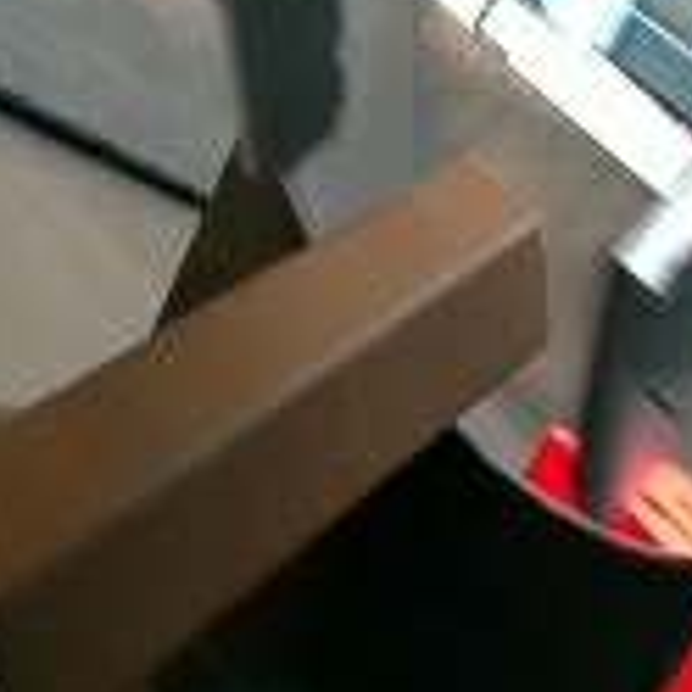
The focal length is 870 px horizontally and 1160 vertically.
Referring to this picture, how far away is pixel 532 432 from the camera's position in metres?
0.573

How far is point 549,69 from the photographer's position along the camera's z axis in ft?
8.145

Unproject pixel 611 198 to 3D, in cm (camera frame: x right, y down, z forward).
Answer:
(18.5, -7.7, 60.4)

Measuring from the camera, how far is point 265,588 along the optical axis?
0.571 feet

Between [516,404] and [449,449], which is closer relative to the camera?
[449,449]

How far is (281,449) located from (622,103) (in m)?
2.415

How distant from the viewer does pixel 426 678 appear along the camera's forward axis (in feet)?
0.504

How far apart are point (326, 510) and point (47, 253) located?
0.175m

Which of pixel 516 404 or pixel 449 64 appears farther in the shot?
pixel 449 64

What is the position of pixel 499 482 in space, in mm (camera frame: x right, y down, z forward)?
(27, 18, 151)

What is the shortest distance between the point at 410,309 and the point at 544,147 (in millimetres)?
530

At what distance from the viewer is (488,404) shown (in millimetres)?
546

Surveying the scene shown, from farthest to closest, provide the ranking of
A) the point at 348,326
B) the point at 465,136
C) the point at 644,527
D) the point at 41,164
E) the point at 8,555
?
the point at 465,136 → the point at 41,164 → the point at 644,527 → the point at 348,326 → the point at 8,555

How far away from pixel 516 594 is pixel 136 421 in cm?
7.0

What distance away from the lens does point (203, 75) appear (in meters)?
0.447

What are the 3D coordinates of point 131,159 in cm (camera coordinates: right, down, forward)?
(-9.3, -6.1, 39.4)

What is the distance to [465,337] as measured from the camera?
13.9cm

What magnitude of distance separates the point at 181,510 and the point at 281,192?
8.4 cm

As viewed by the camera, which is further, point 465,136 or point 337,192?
point 465,136

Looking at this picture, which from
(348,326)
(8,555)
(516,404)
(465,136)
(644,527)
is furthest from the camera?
(465,136)

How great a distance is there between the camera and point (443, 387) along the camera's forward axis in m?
0.137

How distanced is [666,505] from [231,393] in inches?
9.92

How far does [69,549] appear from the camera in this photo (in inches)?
3.84
